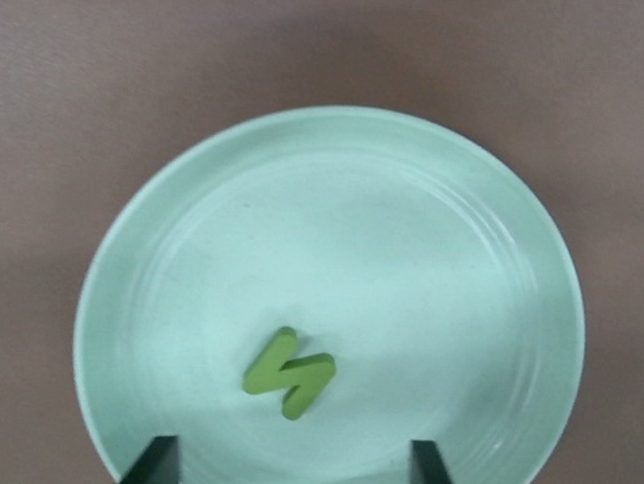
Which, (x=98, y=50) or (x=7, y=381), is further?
(x=7, y=381)

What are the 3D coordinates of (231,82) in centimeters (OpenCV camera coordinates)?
(-3.4, -6.0, 20.3)

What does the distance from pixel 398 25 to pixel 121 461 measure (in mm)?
200

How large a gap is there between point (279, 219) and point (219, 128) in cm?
4.2

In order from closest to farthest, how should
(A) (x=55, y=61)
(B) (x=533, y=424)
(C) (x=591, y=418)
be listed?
(A) (x=55, y=61) → (B) (x=533, y=424) → (C) (x=591, y=418)

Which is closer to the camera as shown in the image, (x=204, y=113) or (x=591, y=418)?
(x=204, y=113)

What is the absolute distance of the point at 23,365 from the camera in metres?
0.219

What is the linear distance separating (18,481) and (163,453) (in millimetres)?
139

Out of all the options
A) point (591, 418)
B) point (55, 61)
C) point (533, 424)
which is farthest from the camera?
point (591, 418)

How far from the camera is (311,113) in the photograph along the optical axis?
0.181 metres

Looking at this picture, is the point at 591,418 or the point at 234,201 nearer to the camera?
the point at 234,201

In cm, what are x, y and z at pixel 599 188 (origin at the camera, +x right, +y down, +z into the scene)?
(11.7, -2.2, 22.1)

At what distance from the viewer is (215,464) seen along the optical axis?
0.224 m

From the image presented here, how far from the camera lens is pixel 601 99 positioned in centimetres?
21.4

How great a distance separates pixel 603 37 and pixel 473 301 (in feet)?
0.379

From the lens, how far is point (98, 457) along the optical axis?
22.9 centimetres

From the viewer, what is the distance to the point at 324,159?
0.658 feet

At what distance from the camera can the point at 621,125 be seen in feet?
0.709

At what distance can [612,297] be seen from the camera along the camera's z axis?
0.231m

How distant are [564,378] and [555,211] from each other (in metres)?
0.070

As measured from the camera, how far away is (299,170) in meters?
0.203

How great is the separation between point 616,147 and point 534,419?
0.118m

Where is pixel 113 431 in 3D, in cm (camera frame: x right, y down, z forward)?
(-8.2, 7.4, 20.2)
